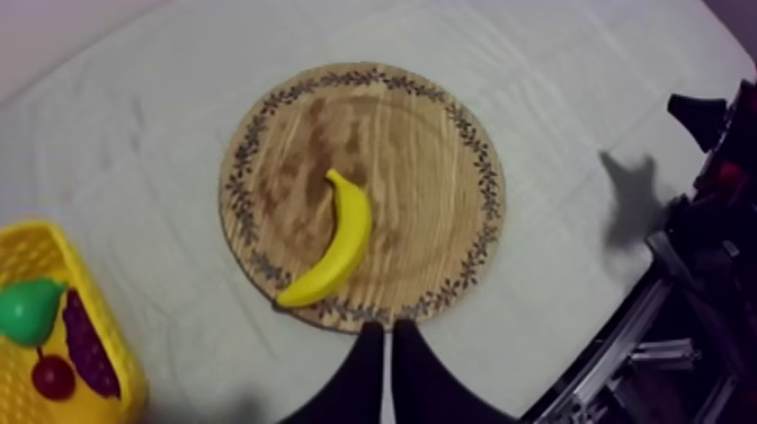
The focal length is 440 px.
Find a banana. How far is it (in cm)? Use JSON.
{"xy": [337, 237], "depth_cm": 44.0}
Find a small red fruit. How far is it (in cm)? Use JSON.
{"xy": [53, 378], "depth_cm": 33.8}
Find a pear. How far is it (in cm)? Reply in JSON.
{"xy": [27, 311], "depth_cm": 33.0}
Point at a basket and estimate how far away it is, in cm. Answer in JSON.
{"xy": [35, 243], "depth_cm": 34.0}
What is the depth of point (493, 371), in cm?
43.7
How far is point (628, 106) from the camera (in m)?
0.576
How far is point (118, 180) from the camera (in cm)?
45.4
